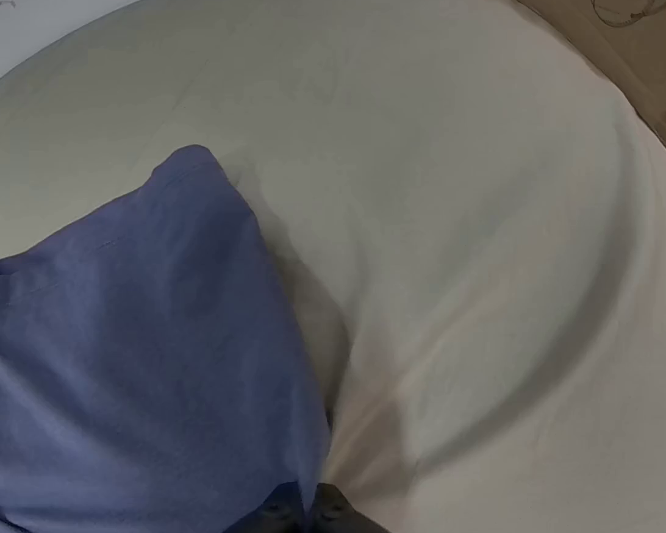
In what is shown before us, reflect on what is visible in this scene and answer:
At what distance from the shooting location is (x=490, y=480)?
0.283 feet

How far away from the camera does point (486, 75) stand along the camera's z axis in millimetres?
209

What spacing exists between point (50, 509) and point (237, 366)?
10.2 centimetres

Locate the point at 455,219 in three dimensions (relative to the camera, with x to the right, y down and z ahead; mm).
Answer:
(50, -21, 139)

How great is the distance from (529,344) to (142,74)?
13.17 inches

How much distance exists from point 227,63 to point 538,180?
0.728 ft

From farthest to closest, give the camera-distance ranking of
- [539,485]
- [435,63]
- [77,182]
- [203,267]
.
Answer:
[435,63] → [77,182] → [203,267] → [539,485]

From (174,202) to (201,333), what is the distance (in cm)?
6.5

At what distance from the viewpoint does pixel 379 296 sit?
121 millimetres

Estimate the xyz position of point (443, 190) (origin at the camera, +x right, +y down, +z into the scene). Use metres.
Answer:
(0.048, -0.035, 0.148)

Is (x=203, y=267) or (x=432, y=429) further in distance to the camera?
(x=203, y=267)

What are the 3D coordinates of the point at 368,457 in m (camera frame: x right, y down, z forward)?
(0.011, 0.056, 0.092)

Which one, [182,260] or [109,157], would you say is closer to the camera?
[182,260]

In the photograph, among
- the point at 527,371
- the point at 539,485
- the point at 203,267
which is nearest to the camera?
the point at 539,485

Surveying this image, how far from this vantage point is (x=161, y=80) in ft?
0.764

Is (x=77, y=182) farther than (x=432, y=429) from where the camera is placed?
Yes

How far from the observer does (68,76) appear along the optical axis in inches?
11.96

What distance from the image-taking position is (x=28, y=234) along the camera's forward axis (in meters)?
0.159

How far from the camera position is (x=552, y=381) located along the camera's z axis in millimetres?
102

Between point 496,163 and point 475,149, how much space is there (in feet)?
0.041

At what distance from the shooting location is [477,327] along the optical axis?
114 mm

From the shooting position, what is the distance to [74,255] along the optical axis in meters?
0.139

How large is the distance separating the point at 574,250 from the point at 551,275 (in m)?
0.022
